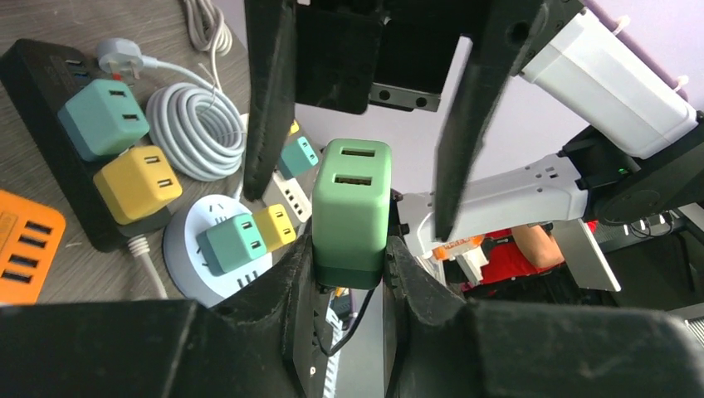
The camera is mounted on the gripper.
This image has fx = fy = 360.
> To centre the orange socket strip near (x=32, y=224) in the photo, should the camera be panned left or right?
left
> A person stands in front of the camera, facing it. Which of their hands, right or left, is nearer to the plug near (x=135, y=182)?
right
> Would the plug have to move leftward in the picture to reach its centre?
no
